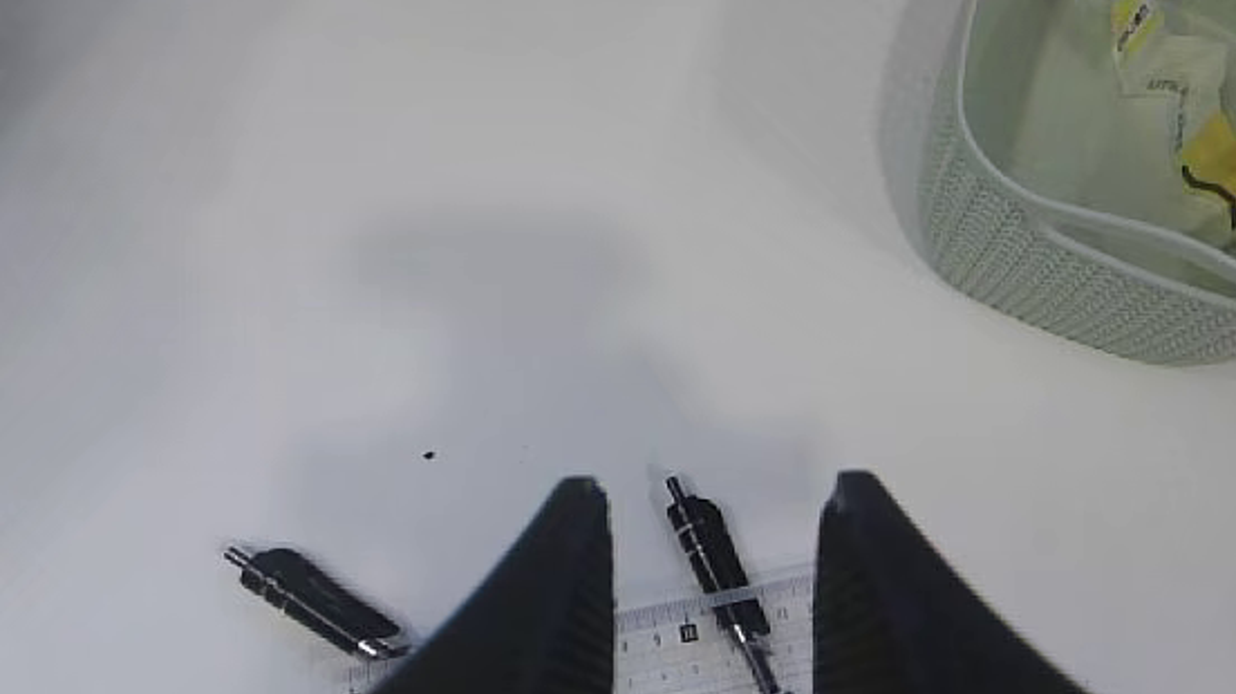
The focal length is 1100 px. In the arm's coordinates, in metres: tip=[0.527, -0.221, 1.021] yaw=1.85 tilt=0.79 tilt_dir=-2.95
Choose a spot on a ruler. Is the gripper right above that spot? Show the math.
Ruler: pixel (695, 627)
Where the gripper would land: (623, 629)
Error right in the image ≈ 0.021 m
Error up in the image ≈ -0.001 m
Image right, in the arm's axes = (cos(yaw), sin(yaw)) = (cos(1.85), sin(1.85)) = (-0.276, 0.961)
Image up, in the arm's axes = (-sin(yaw), cos(yaw)) = (-0.961, -0.276)
Move = error right * image right + error up * image up = 0.021 * (-0.276, 0.961) + (-0.001) * (-0.961, -0.276) = (-0.005, 0.020) m
Target = tip + move = (0.527, -0.221) + (-0.005, 0.020) = (0.522, -0.201) m
Length of the move = sqrt((-0.005)^2 + 0.020^2) = 0.021 m
Lined up (within 0.02 m)? 0.021 >= 0.02, so no
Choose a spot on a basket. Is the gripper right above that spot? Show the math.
Basket: pixel (1053, 265)
Where the gripper would land: (623, 629)
Error right in the image ≈ 0.133 m
Error up in the image ≈ 0.107 m
Image right, in the arm's axes = (cos(yaw), sin(yaw)) = (cos(1.85), sin(1.85)) = (-0.276, 0.961)
Image up, in the arm's axes = (-sin(yaw), cos(yaw)) = (-0.961, -0.276)
Move = error right * image right + error up * image up = 0.133 * (-0.276, 0.961) + 0.107 * (-0.961, -0.276) = (-0.140, 0.098) m
Target = tip + move = (0.527, -0.221) + (-0.140, 0.098) = (0.387, -0.123) m
Length of the move = sqrt((-0.140)^2 + 0.098^2) = 0.171 m
Lined up (within 0.02 m)? 0.171 >= 0.02, so no
